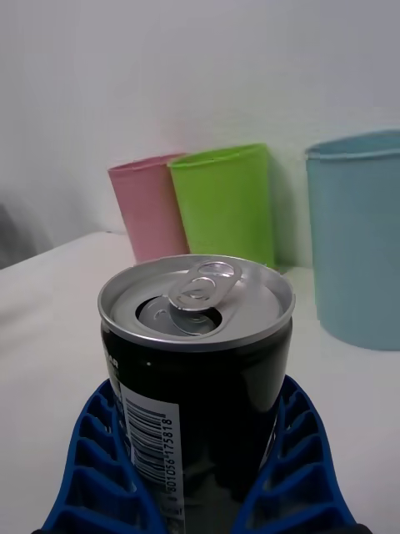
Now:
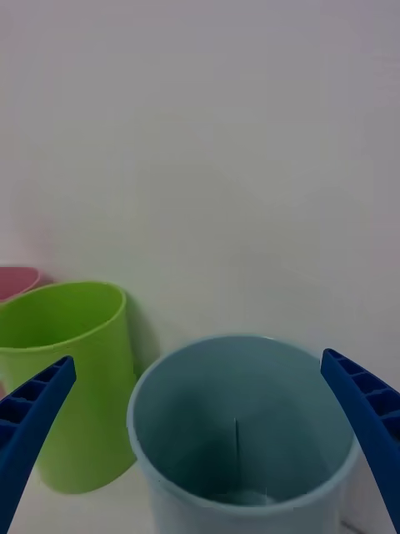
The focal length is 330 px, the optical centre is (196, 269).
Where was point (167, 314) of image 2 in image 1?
[298, 154]
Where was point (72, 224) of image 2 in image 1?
[213, 102]
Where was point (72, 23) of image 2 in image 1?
out of view
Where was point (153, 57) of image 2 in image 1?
out of view
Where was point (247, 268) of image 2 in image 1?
[374, 83]
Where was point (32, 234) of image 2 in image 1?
[176, 125]
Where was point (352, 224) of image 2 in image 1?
out of view
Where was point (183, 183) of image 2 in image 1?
[318, 27]
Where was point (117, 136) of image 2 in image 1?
[260, 6]
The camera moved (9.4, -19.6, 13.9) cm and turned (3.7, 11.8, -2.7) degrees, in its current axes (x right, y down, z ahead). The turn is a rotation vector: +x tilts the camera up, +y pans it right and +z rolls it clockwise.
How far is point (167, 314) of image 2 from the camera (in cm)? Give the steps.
Same point in image 1: (298, 154)
Lens distortion: small
Without the rotation = (298, 154) rotated by (-3.7, -11.8, 2.7) degrees = (230, 185)
Shift in y = 185 - 314 = -129 px
Pixels from centre = 185 - 269 = -84 px
Depth = (focal length * move down - pixels from centre * move ahead) / shift = (330 * (-19.6) - (-84) * 13.9) / (-129) = (-6468 - (-1167.6)) / (-129) = -5300.4 / (-129) = 41.1 cm
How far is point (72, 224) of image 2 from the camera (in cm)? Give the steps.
Same point in image 1: (213, 102)
Lens distortion: small
Without the rotation = (213, 102) rotated by (-3.7, -11.8, 2.7) degrees = (152, 126)
Shift in y = 126 - 224 = -98 px
Pixels from centre = 126 - 269 = -143 px
Depth = (focal length * move down - pixels from centre * move ahead) / shift = (330 * (-19.6) - (-143) * 13.9) / (-98) = (-6468 - (-1987.7)) / (-98) = -4480.3 / (-98) = 45.7 cm
